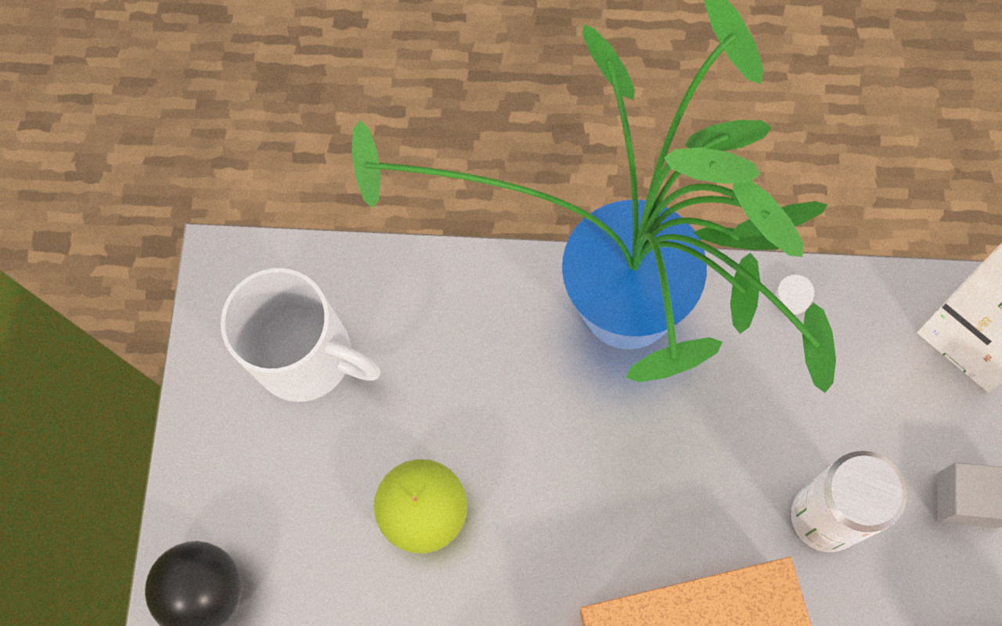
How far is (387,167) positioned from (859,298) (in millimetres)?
421

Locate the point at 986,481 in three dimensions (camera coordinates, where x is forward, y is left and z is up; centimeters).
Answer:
(88.5, -34.5, -12.0)

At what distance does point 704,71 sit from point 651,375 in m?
0.161

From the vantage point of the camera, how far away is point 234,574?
35.38 inches

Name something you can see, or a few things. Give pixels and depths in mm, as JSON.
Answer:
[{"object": "can", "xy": [849, 501], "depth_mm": 800}, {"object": "block", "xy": [970, 495], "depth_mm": 883}]

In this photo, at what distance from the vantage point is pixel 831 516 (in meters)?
0.807

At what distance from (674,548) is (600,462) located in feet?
0.276

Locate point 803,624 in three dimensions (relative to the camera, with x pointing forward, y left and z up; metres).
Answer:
(0.832, -0.202, -0.209)

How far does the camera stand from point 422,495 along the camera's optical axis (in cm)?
88.7

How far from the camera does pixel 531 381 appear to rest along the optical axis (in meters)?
0.972

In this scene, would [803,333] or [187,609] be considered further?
[187,609]

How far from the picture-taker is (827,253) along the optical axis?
98.9 centimetres

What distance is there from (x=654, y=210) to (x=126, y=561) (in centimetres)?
108.3

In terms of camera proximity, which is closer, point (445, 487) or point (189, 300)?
point (445, 487)

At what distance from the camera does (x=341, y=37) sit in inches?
82.39

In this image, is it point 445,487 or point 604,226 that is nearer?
point 604,226

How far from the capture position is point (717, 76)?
203.5cm

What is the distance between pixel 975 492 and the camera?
2.897ft
